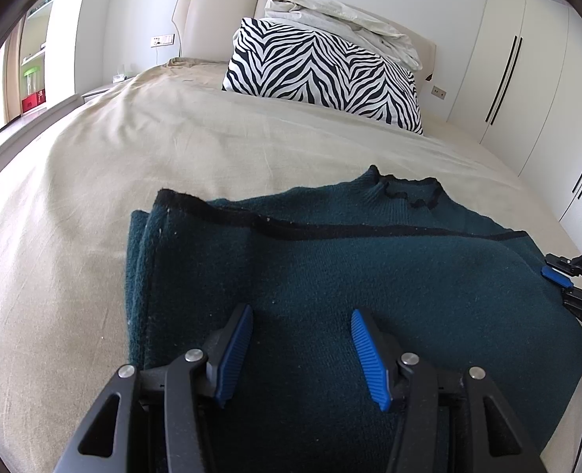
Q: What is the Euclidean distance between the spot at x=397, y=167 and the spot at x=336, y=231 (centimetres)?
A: 21.1 cm
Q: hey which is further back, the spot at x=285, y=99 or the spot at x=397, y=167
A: The spot at x=285, y=99
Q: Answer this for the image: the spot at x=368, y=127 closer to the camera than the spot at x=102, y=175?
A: No
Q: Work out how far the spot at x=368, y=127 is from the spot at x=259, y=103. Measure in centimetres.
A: 22.9 cm
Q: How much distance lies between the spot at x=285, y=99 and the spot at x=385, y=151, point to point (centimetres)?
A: 32.2 cm
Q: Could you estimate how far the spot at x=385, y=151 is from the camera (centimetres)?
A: 34.8 cm
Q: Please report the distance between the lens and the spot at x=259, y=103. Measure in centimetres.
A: 42.5 cm
